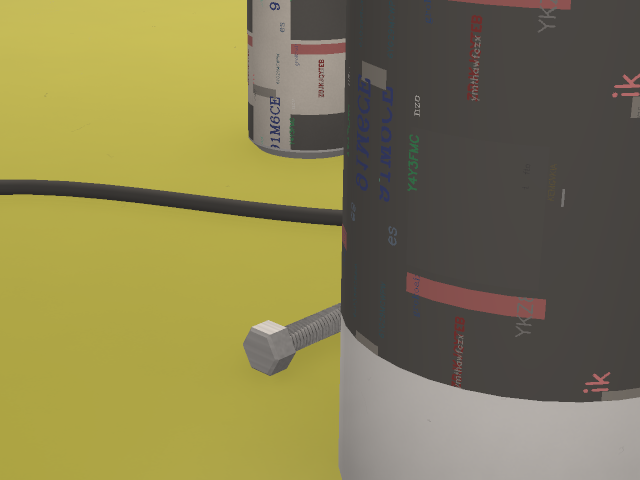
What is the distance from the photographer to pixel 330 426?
1.005ft

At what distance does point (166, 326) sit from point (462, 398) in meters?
0.142

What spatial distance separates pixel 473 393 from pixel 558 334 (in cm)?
2.1

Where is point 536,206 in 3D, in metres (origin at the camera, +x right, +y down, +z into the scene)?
(0.040, -0.006, 0.222)

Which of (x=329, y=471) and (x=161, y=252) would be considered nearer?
(x=329, y=471)

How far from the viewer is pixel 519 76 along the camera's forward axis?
21.5 centimetres

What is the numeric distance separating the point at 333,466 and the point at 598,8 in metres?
0.131

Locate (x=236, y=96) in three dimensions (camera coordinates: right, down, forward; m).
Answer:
(-0.043, -0.074, 0.629)

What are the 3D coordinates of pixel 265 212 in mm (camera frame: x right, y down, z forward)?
(-20, -10, 448)

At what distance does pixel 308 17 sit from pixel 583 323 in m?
0.296

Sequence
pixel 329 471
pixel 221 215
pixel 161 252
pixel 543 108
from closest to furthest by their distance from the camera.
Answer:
pixel 543 108 → pixel 329 471 → pixel 161 252 → pixel 221 215

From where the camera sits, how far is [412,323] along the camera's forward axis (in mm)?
243

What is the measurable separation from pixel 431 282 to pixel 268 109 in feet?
0.961

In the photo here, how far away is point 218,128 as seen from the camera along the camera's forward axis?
1.870 ft

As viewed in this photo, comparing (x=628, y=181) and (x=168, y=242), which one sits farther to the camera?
(x=168, y=242)

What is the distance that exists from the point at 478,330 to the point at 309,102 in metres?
0.290

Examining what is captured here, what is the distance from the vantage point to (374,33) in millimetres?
234

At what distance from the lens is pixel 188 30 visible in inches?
31.30

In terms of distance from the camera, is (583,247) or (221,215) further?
(221,215)

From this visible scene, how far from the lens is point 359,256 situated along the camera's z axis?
0.833 ft

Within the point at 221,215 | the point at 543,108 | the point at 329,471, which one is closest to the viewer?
the point at 543,108

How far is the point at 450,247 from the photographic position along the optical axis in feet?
0.761

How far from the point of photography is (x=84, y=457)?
0.291 m
